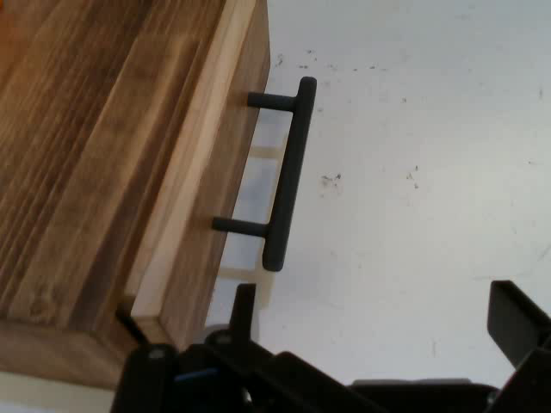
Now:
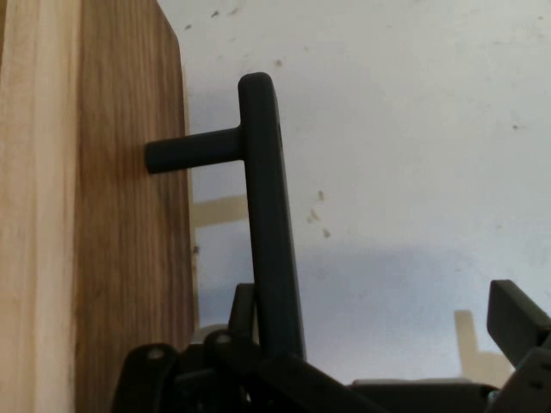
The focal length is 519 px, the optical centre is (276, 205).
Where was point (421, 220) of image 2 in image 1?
[470, 192]
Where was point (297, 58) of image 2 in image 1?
[417, 100]
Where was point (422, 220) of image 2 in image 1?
[471, 192]
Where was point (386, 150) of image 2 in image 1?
[458, 156]
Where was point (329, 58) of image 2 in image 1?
[435, 105]
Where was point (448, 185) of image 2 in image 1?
[488, 180]
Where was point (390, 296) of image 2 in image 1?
[445, 222]
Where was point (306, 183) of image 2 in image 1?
[409, 160]
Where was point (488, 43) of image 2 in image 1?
[525, 121]
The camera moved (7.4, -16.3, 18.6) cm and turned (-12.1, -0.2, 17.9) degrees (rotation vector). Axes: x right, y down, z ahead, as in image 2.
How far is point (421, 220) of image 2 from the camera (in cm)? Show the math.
Same point in image 1: (470, 192)
Lens distortion: small
Corrected for the turn = (470, 192) rotated by (12.1, 0.2, -17.9) degrees = (449, 19)
Shift in y = 19 − 220 = -201 px
Pixels from centre = 19 − 205 = -186 px
Depth = (focal length × move down − pixels from centre × move ahead) ÷ shift = (519 × (-16.3) − (-186) × 18.6) ÷ (-201) = (-8459.7 − (-3459.6)) ÷ (-201) = -5000.1 ÷ (-201) = 24.9 cm
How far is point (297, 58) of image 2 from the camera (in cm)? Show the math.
Same point in image 1: (417, 100)
Lens distortion: small
Corrected for the turn = (417, 100) rotated by (12.1, 0.2, -17.9) degrees = (370, -63)
Shift in y = -63 − 58 = -121 px
Pixels from centre = -63 − 205 = -268 px
Depth = (focal length × move down − pixels from centre × move ahead) ÷ shift = (519 × (-16.3) − (-268) × 18.6) ÷ (-121) = (-8459.7 − (-4984.8)) ÷ (-121) = -3474.9 ÷ (-121) = 28.7 cm
